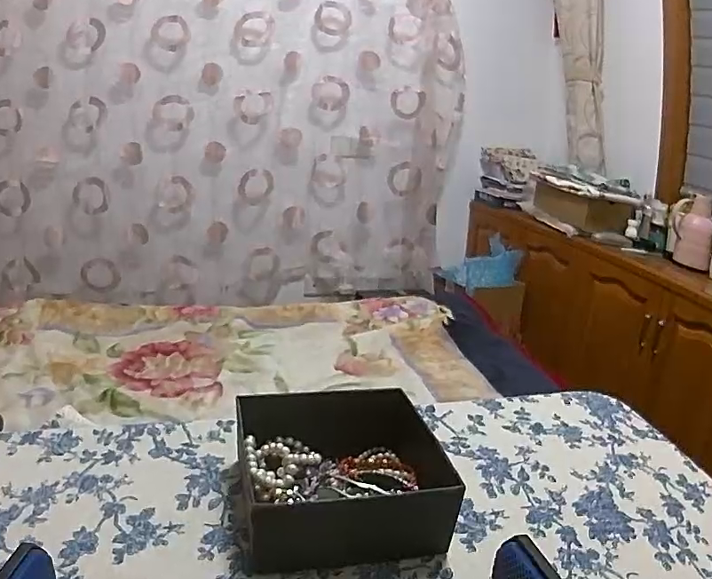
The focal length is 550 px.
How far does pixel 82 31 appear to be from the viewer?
1732 mm

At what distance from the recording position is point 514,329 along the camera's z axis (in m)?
2.106

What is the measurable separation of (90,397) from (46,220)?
122.5 centimetres

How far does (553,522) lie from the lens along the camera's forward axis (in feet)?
1.172

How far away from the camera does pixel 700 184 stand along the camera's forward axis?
5.762 ft

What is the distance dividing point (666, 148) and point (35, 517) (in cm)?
223.1

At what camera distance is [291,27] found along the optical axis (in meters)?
1.999

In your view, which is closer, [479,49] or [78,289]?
[78,289]

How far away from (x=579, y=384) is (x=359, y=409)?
1.579 meters

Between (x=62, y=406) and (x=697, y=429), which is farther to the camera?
(x=697, y=429)

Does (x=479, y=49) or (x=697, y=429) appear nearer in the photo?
(x=697, y=429)

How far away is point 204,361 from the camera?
1193 millimetres

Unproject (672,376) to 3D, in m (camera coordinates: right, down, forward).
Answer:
(0.932, 0.204, 1.391)

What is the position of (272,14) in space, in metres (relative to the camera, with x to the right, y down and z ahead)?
(-0.283, -1.103, 1.960)

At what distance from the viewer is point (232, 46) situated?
6.394 ft

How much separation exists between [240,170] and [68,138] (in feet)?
2.249

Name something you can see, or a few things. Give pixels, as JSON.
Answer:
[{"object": "white pearl strand", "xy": [276, 461]}]

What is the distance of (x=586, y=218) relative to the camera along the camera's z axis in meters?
1.790
